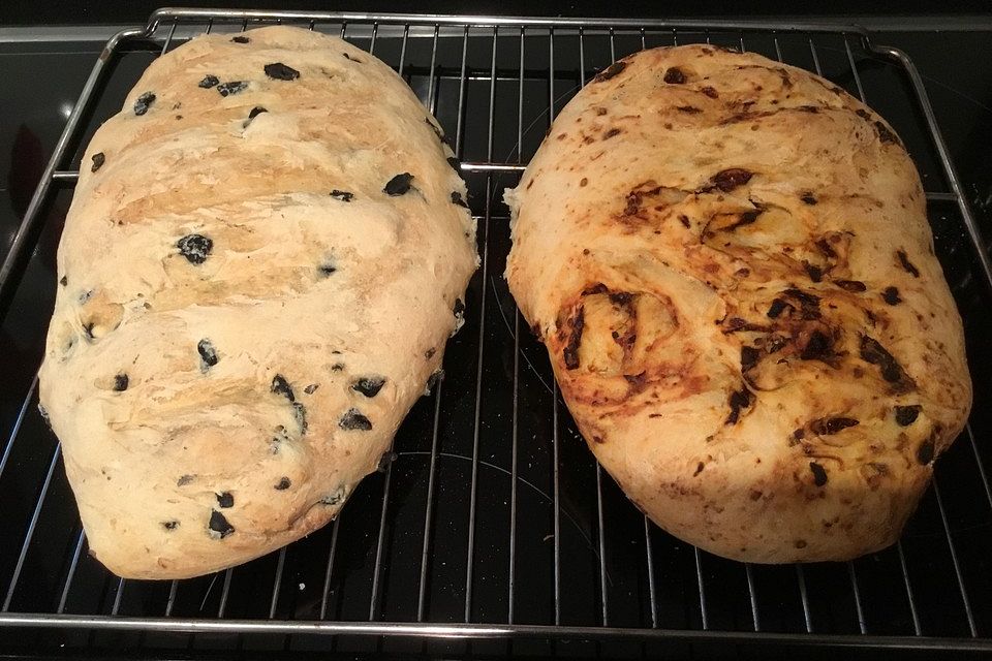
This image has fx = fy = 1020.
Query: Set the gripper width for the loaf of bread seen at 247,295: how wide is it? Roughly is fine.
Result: Close to 7 in.
